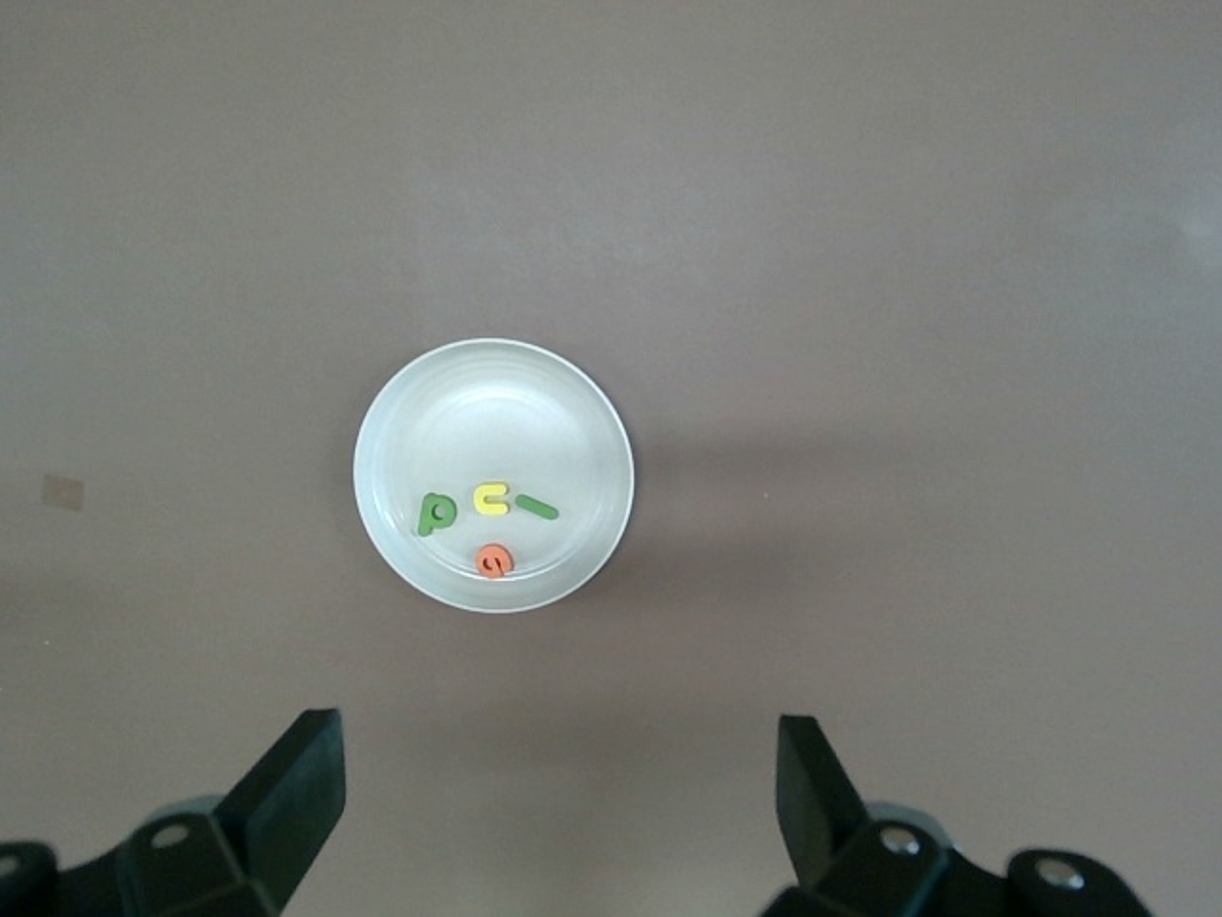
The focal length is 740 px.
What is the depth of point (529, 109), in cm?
50.4
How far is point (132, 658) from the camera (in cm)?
57.3
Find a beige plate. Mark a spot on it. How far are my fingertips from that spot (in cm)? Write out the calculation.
Where the fingertips would meet: pixel (567, 730), depth ≈ 16.4 cm
Beige plate: pixel (493, 476), depth ≈ 54.5 cm
Forward = object depth - fingertip depth = 54.5 - 16.4 = 38.1 cm
Right of the fingertips ≈ -7.9 cm
Down from the fingertips ≈ -4.9 cm
Distance = √(forward² + right² + down²) = √(38.1² + (-7.9)² + (-4.9)²) = 39.2 cm
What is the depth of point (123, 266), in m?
0.522
